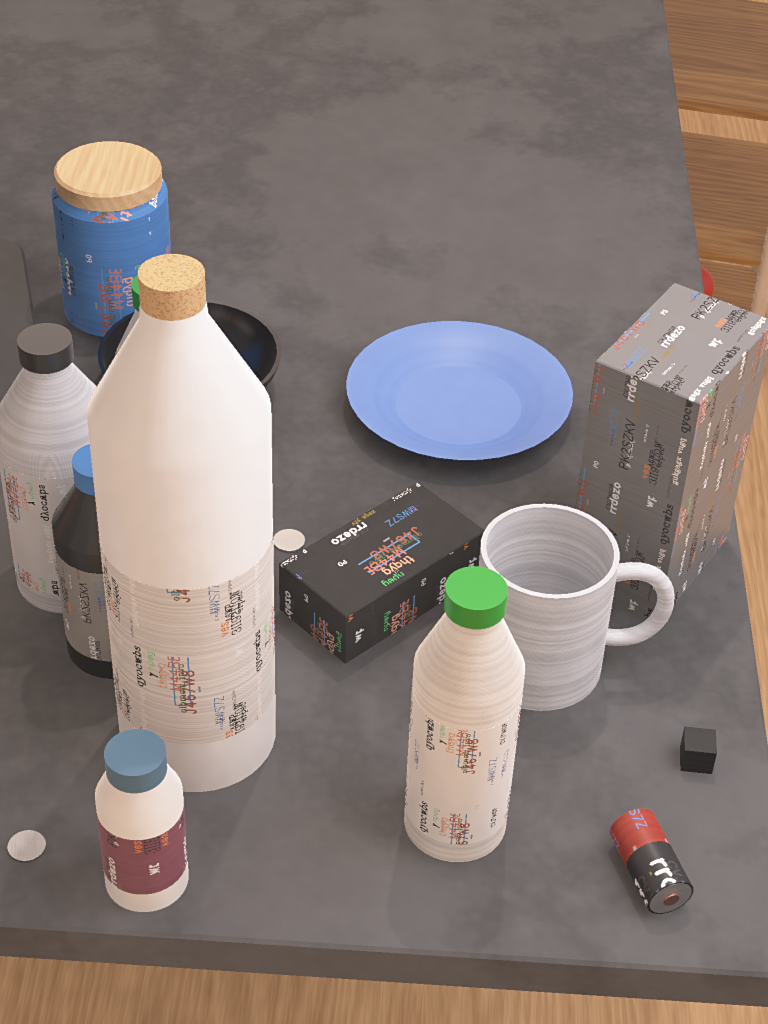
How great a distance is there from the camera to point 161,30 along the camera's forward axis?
64.43 inches

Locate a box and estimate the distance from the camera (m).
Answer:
(377, 571), 1.041 m

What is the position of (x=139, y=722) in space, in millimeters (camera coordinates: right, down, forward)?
(-131, 113, 939)

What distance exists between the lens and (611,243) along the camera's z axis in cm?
138.9

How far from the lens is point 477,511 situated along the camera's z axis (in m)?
1.145

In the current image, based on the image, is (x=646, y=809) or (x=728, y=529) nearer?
(x=646, y=809)

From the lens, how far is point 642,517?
1029 mm

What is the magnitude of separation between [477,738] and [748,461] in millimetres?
1392

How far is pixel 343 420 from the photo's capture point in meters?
1.211

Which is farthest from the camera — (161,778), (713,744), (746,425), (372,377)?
(372,377)

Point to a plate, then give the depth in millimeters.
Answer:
[459,390], 1234 millimeters

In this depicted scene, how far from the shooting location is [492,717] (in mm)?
861

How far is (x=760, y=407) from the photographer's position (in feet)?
7.449

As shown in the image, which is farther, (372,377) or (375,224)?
(375,224)

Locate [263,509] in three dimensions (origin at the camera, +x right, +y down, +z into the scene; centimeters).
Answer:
(-5.9, -0.1, 86.2)

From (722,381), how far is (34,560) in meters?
0.412

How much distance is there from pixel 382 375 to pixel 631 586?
0.266 metres

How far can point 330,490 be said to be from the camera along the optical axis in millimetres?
1156

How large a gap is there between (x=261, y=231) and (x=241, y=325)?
0.528ft
